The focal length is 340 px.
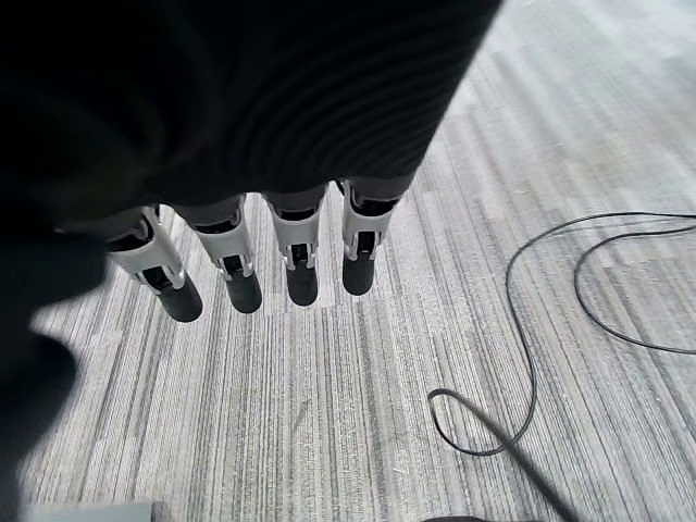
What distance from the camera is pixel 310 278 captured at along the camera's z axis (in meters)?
0.165

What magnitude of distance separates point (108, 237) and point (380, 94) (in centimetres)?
5.9

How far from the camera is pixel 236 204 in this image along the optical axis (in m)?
0.105

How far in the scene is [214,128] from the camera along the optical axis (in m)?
0.054

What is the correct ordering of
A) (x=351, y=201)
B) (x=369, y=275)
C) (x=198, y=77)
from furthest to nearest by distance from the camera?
(x=369, y=275) > (x=351, y=201) > (x=198, y=77)

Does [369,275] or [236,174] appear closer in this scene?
[236,174]

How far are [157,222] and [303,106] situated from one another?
6.9cm

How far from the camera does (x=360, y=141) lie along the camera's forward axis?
2.50 inches

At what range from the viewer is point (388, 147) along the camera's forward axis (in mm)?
67

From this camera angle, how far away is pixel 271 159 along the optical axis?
63 mm

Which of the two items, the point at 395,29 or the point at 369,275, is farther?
the point at 369,275

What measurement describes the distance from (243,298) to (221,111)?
123 millimetres

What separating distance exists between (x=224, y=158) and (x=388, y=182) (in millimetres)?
46

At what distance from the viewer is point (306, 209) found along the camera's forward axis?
0.114m

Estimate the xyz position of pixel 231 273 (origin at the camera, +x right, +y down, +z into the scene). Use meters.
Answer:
(-0.043, -0.002, 0.147)

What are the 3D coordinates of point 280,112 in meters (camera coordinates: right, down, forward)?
(-0.008, -0.026, 0.054)

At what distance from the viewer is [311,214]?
0.398 ft

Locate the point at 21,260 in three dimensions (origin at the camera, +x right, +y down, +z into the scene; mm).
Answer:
(-45, -2, 50)

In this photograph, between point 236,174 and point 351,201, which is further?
point 351,201

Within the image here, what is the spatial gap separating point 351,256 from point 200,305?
0.261 ft

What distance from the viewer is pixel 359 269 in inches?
5.92

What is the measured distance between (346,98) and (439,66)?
0.051 ft

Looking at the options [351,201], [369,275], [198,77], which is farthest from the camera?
[369,275]
